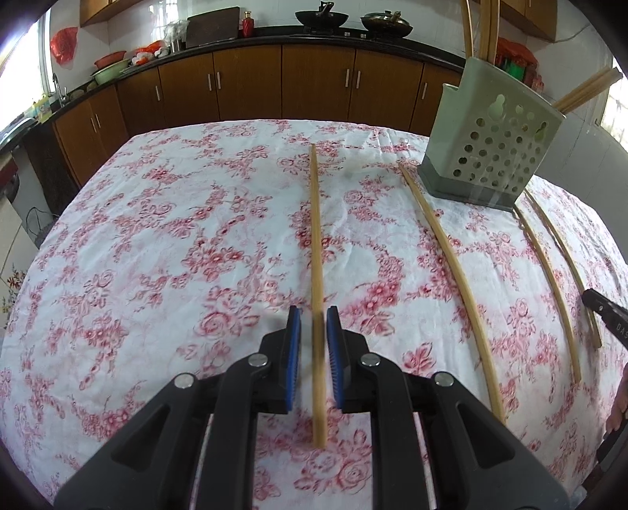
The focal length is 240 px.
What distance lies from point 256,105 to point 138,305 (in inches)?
53.36

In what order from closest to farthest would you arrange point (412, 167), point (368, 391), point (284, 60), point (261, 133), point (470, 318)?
point (368, 391)
point (470, 318)
point (412, 167)
point (261, 133)
point (284, 60)

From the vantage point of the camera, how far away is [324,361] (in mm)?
115

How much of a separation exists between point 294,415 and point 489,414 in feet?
0.280

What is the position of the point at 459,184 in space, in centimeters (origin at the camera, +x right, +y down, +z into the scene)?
(14.3, -7.0, 19.8)

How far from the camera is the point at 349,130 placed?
0.949 feet

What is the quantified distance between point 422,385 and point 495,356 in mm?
93

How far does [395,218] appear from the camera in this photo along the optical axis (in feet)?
0.606

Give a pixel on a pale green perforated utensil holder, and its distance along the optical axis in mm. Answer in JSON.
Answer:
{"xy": [495, 153], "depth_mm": 162}

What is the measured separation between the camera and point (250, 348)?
0.117 m

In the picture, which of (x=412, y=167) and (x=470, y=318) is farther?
(x=412, y=167)

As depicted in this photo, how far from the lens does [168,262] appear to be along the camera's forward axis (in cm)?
14.6

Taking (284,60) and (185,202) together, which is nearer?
(185,202)

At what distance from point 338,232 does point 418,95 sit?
4.452 feet

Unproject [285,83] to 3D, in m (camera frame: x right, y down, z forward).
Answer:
(-0.146, -0.917, 1.040)

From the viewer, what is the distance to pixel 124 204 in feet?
0.600

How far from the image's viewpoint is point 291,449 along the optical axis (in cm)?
8.5

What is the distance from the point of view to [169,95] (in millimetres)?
1018
